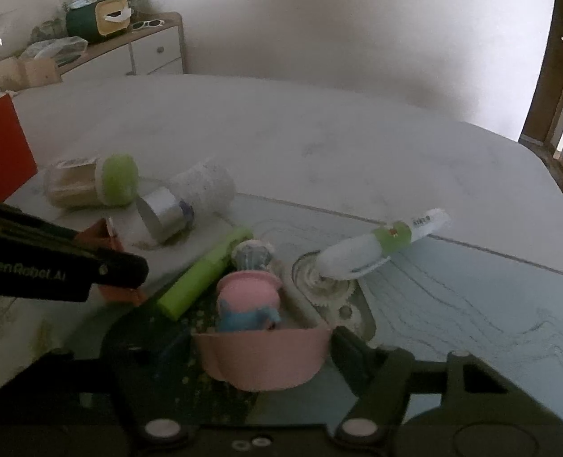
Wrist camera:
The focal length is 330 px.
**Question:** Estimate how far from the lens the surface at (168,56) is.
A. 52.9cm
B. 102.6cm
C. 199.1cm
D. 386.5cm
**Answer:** B

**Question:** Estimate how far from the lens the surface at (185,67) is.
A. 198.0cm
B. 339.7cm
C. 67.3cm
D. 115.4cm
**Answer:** D

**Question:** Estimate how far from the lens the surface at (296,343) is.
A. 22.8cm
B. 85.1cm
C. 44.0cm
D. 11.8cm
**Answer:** D

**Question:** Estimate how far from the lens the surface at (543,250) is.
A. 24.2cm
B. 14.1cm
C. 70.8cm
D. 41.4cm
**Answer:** A

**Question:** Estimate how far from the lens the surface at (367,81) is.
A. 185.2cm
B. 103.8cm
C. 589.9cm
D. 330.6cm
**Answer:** B

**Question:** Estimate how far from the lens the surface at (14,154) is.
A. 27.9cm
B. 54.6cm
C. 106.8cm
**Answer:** A

